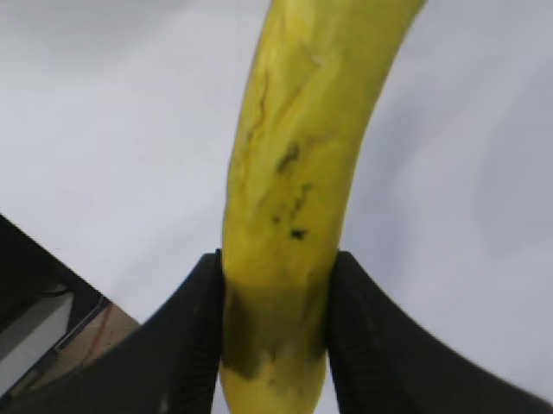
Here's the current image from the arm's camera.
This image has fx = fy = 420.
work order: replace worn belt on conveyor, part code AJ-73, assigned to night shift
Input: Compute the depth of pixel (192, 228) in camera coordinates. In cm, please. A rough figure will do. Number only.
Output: 32
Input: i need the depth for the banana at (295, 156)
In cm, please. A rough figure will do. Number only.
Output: 9
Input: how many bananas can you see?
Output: just one
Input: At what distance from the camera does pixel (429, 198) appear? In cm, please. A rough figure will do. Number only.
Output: 35
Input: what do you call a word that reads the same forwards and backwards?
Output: it's called a palindrome.
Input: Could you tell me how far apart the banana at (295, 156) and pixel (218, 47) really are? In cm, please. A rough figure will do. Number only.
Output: 24
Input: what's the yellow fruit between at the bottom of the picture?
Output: it's between the two dark gripper fingers.
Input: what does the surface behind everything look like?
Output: a plain, pale whitish surface
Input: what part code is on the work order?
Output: the part code is AJ-73.
